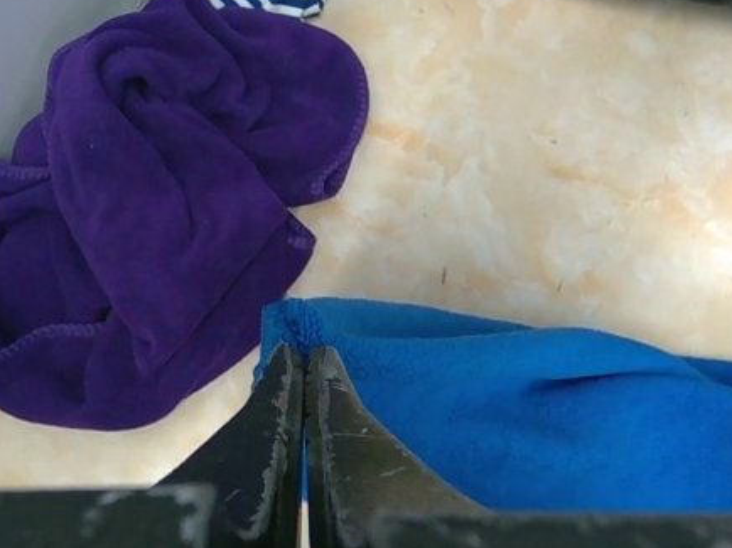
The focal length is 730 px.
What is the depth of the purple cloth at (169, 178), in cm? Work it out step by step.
Physical size ≈ 23.9 cm
Edges: (12, 414), (279, 15)
Apparent size = √((279 − 12)² + (414 − 15)²) = 480 px
Depth = focal length × physical size / apparent size = 730 × 23.9 / 480 = 36.3 cm
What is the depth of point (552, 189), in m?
0.369
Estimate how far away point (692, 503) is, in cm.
30.7
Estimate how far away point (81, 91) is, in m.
0.342
